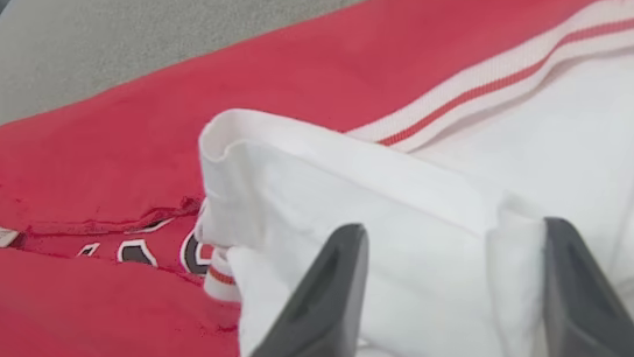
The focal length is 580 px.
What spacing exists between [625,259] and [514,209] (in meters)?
0.025

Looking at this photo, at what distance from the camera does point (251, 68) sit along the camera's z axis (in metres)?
0.223

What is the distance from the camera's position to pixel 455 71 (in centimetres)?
14.9

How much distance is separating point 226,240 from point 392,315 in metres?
0.063

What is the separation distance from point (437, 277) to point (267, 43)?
0.133m

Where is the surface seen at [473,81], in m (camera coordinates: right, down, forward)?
(0.040, -0.025, 0.143)

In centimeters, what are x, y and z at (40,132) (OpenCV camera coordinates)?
(-13.8, -2.3, 32.9)

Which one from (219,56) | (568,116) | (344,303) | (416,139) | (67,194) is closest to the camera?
(344,303)

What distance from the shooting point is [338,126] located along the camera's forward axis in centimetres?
18.0

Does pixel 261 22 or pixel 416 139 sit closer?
pixel 416 139

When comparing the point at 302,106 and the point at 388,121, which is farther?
the point at 302,106

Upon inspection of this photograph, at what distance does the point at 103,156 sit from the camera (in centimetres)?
28.5

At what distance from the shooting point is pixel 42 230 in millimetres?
305

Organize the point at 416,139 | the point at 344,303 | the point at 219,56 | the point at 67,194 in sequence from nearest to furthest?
the point at 344,303 → the point at 416,139 → the point at 219,56 → the point at 67,194

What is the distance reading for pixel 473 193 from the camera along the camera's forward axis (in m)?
0.120

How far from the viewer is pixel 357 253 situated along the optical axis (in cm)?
10.0

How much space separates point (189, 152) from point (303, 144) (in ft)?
0.342

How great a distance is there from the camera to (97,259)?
25.6 cm

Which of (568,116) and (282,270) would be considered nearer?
(568,116)

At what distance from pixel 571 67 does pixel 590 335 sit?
0.069m

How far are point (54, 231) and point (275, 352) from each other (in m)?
0.245

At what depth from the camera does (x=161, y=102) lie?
0.860ft

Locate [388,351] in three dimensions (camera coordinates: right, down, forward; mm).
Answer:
(16, 39, 130)
